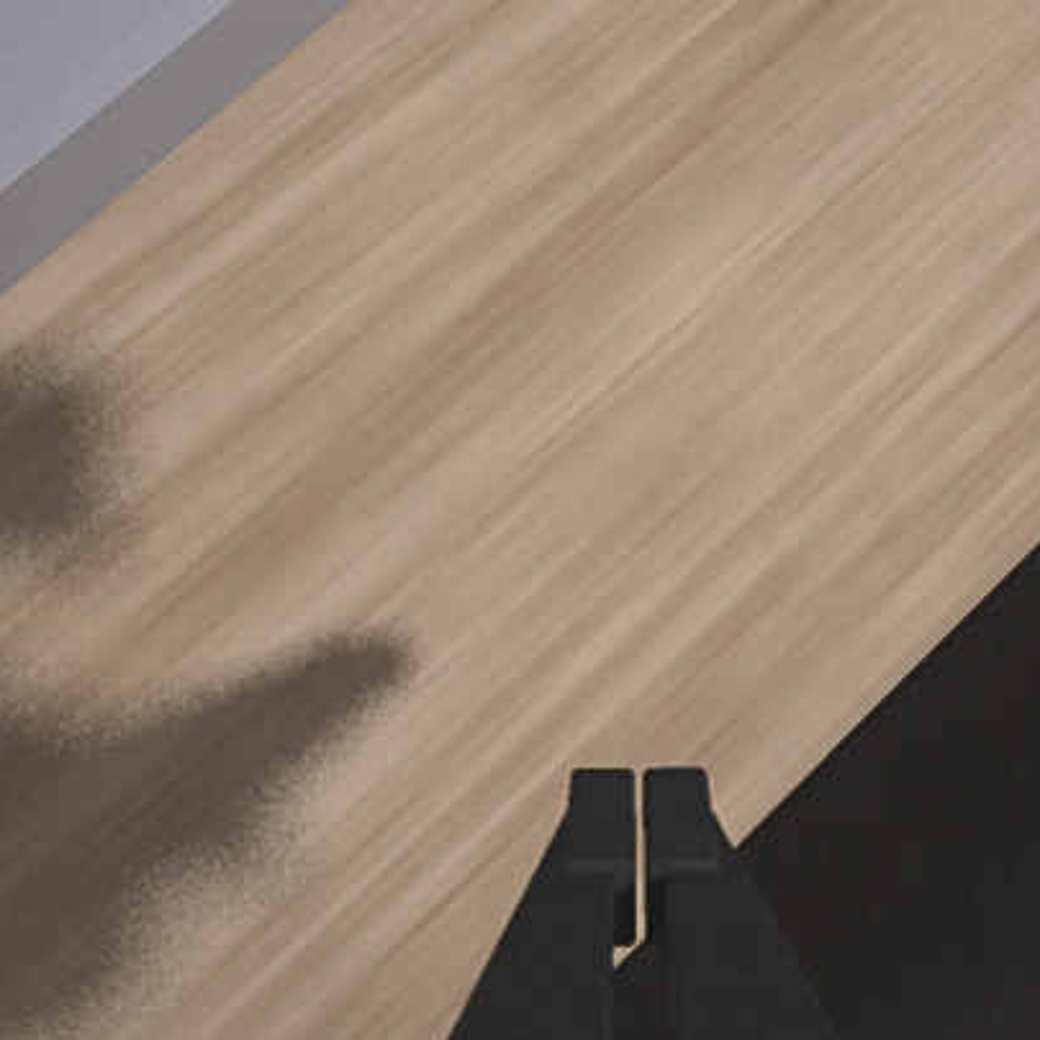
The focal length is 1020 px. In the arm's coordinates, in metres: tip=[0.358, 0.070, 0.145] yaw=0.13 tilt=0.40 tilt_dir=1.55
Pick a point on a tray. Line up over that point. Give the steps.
Tray: at (16, 14)
Going straight down, the gripper lands at: (607, 721)
Error right in the image ≈ -0.134 m
Error up in the image ≈ 0.158 m
Image right, in the arm's axes = (cos(yaw), sin(yaw)) = (cos(0.13), sin(0.13)) = (0.992, 0.130)
Image up, in the arm's axes = (-sin(yaw), cos(yaw)) = (-0.130, 0.992)
Move = error right · image right + error up · image up = -0.134 · (0.992, 0.130) + 0.158 · (-0.130, 0.992) = (-0.153, 0.139) m
Target = tip + move = (0.358, 0.070) + (-0.153, 0.139) = (0.205, 0.209) m
Length of the move = √((-0.153)² + 0.139²) = 0.207 m
Lined up before the move (within 0.02 m)? 0.207 ≥ 0.02, so no
